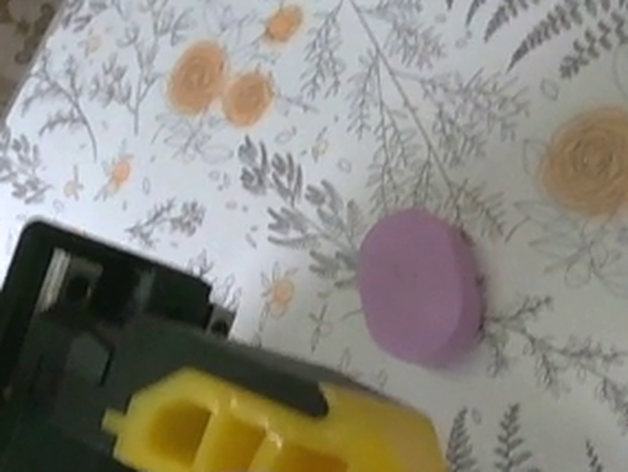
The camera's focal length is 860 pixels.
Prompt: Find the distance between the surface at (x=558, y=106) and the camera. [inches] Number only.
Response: 13.5

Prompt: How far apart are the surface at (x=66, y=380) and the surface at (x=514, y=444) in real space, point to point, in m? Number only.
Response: 0.208

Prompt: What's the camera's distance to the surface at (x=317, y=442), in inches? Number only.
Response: 5.4

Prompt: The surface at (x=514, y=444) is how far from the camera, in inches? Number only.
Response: 12.3

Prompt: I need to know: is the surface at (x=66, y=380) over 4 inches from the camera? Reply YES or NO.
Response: YES

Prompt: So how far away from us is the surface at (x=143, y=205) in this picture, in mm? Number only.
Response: 457

